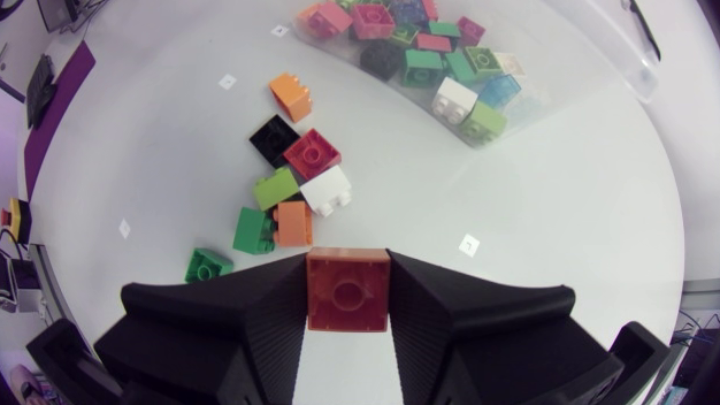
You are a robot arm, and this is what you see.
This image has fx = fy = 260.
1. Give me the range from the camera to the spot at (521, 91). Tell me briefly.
It's 12.1 centimeters away.
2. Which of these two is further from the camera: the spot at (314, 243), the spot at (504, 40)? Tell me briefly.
The farther one is the spot at (314, 243).
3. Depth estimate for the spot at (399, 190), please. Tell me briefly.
It's 21.2 centimeters away.
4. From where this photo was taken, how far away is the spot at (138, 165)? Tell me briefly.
Depth: 21.0 centimeters.
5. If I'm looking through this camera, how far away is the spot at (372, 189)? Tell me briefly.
About 21.2 centimeters from the camera.
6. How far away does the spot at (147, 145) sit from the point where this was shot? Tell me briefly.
Looks like 21.4 centimeters.
